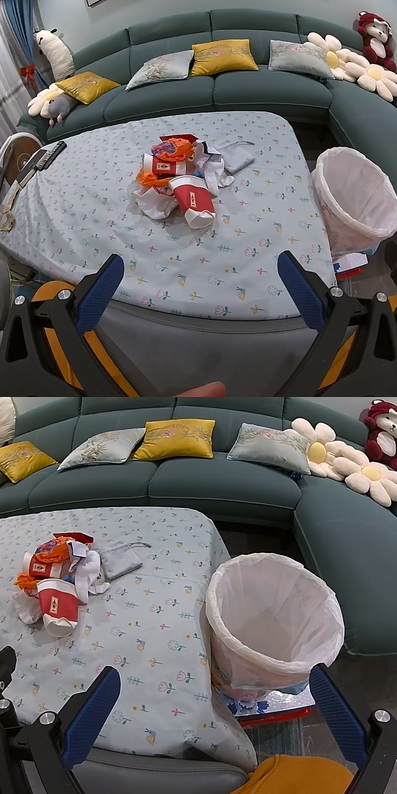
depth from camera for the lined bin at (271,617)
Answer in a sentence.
The lined bin at (271,617) lies at roughly 54.6 cm from the camera.
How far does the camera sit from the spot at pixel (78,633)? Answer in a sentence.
The image puts the spot at pixel (78,633) at a depth of 34.7 cm.
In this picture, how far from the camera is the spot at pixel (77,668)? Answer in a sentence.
The scene depth at the spot at pixel (77,668) is 30.7 cm.
